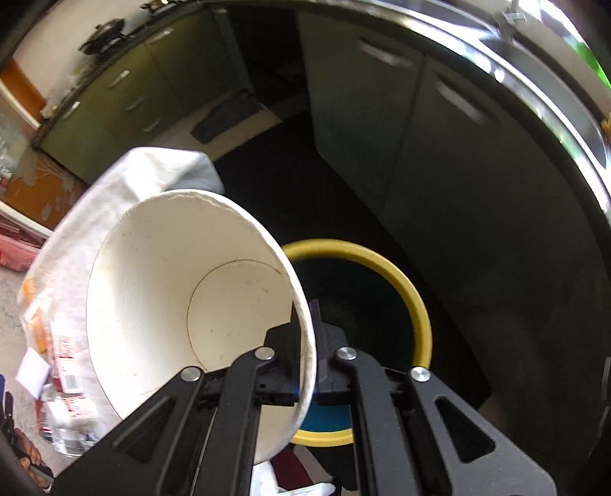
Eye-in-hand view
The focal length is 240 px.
[request] Please determine whether the yellow-rimmed bin seen at <382, 263> is closer to the camera than the spot at <357, 235>.
A. Yes
B. No
[reply] A
[request] Out of the spot at <465, 330> and the spot at <335, 425>, which one is the farther away?
A. the spot at <465, 330>
B. the spot at <335, 425>
[reply] A
[request] How far does the spot at <482, 125> lie from the point of view of this shot?
A. 37 cm
B. 57 cm
C. 87 cm
D. 24 cm
[reply] D
